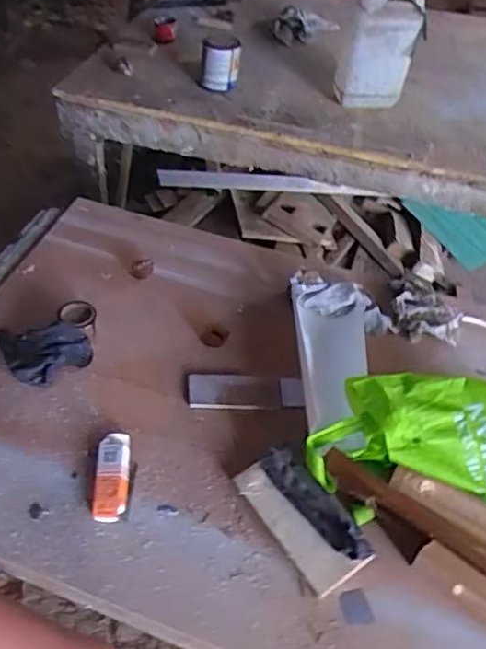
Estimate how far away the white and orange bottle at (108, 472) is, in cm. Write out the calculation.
Edge pixels: (117, 432), (108, 522)
True span ~ 14.2 cm
Span in the image = sqrt((117 - 108)**2 + (522 - 432)**2) = 90 px
Focal length ~ 600 px
Depth = focal length * true span / span in the image = 600 * 14.2 / 90 = 94.7 cm
